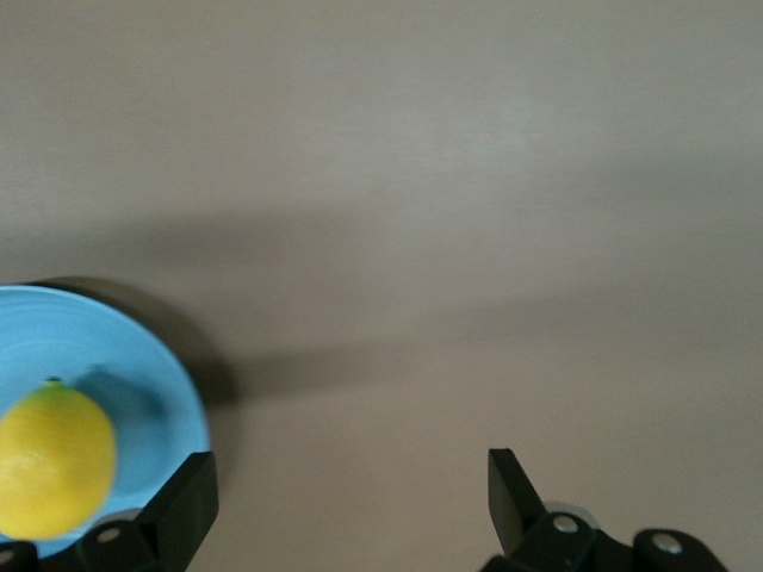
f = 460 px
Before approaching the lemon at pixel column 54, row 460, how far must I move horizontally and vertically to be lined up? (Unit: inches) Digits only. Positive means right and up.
[-6.6, -1.7]
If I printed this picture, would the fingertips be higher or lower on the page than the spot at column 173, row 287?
lower
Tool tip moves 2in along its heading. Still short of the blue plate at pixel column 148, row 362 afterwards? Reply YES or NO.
YES
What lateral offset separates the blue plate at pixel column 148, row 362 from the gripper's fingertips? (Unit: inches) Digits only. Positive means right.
-5.4
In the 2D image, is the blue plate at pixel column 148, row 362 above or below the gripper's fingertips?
above
